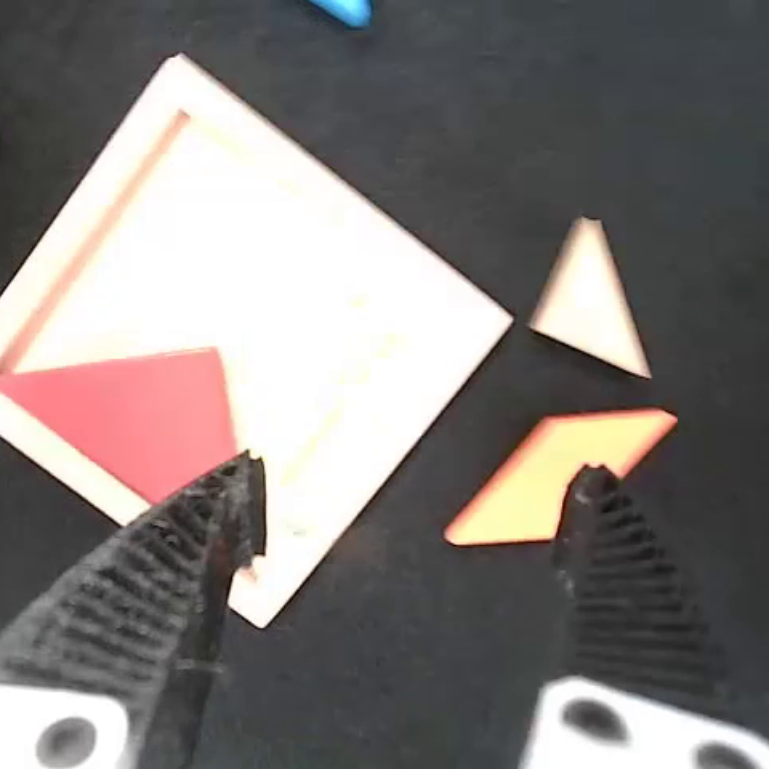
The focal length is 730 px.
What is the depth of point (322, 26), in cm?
21.3
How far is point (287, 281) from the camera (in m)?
0.220
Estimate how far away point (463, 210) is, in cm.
22.0
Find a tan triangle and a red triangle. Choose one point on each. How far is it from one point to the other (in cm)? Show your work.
Tan triangle: pixel (590, 300), depth ~ 22.2 cm
Red triangle: pixel (127, 415), depth ~ 22.1 cm
Gap in the image plane ~ 14.5 cm
Depth gap = 22.2 - 22.1 = 0.1 cm
Total distance = sqrt(gap in the image plane**2 + depth gap**2) = sqrt(14.5**2 + 0.1**2) = 14.5 cm
